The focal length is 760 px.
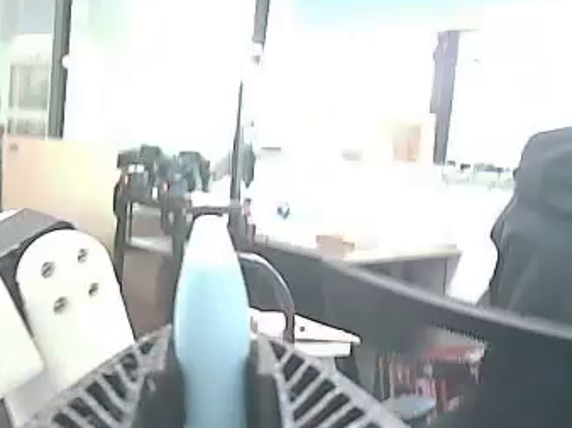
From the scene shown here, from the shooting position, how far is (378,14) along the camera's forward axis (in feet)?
9.282

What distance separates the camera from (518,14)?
2549 millimetres

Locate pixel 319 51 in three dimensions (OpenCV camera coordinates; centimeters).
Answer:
(12.8, -63.3, 297.7)

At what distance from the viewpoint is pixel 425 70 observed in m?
2.751

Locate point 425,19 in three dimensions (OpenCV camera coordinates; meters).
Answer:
(0.497, -0.693, 2.730)

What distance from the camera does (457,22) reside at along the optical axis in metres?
2.667

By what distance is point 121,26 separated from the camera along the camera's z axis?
8.800 feet

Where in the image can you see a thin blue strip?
(212,273)

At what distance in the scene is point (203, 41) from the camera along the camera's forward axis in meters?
2.811

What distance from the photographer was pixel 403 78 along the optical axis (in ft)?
9.181

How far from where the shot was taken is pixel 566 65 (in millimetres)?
2481
